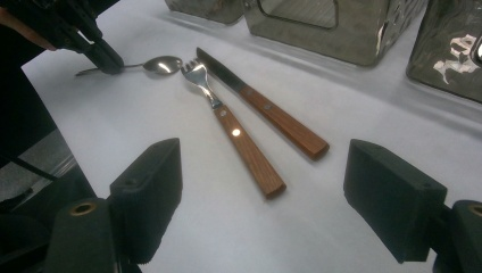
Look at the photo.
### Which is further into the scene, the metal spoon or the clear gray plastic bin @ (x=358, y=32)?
the metal spoon

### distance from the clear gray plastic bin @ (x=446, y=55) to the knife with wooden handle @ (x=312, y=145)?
4.0 inches

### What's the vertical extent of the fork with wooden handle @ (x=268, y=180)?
0.6 inches

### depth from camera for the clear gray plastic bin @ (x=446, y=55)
6.3 inches

